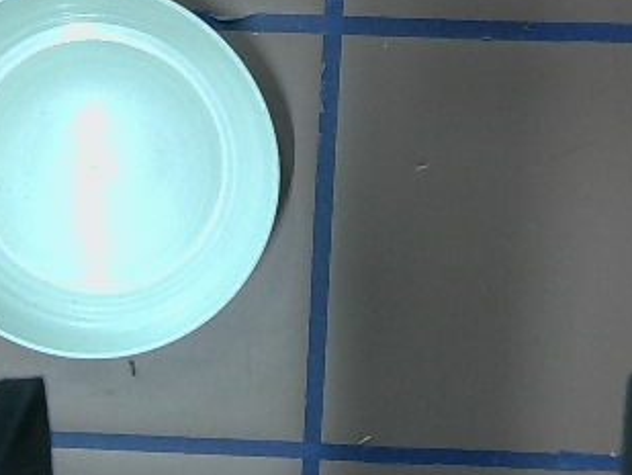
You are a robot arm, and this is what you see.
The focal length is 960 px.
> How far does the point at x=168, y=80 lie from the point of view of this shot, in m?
About 0.492 m
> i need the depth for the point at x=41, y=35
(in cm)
About 48.3 cm
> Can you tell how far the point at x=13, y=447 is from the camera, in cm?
About 12.5 cm
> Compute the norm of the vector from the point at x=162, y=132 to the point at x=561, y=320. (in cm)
About 23.9 cm
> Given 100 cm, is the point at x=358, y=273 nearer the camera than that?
Yes
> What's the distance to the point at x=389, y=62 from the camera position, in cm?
About 49.9 cm
